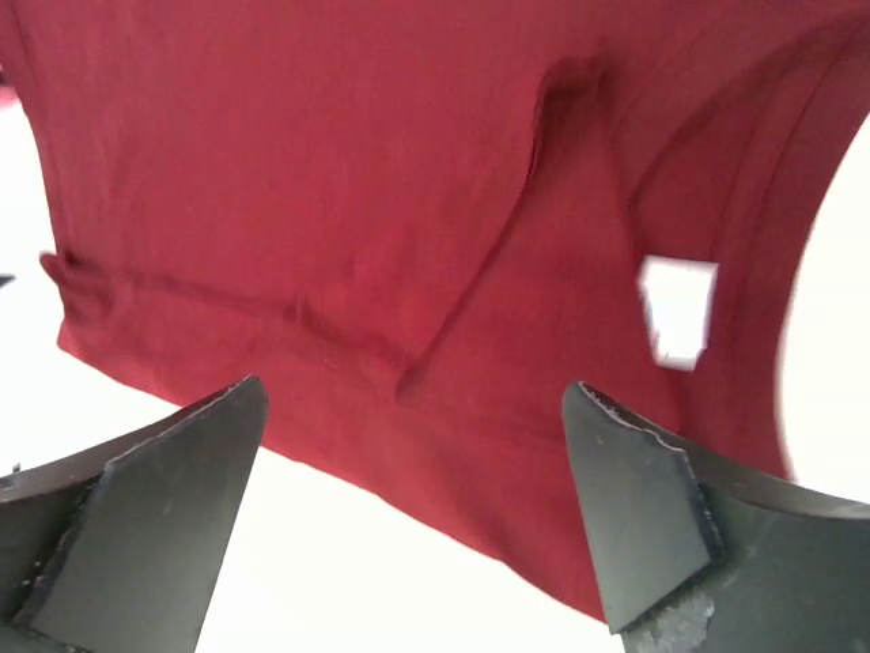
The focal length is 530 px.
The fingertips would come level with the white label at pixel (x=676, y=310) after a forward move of 47 mm.
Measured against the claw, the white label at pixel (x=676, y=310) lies right.
